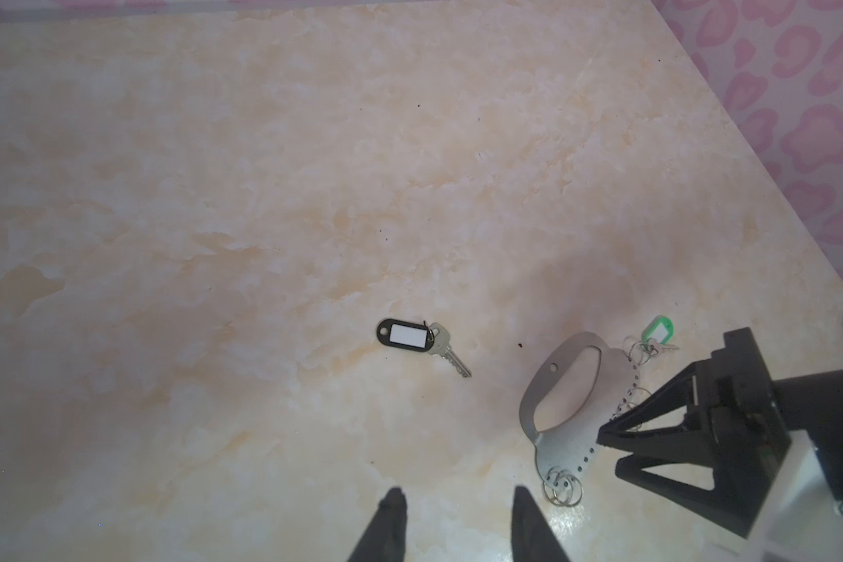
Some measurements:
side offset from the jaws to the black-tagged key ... Left by 3.9 cm
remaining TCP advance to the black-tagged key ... 19.0 cm
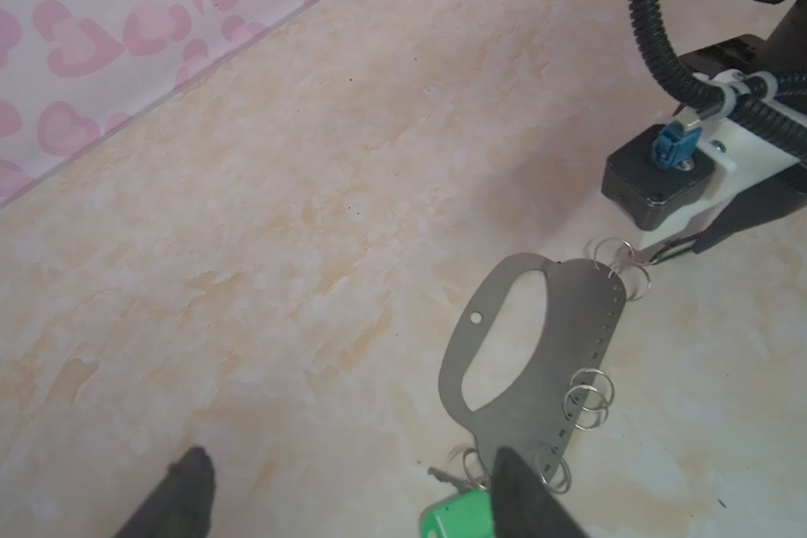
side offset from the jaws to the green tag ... Right by 6.0 cm
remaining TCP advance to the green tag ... 8.4 cm
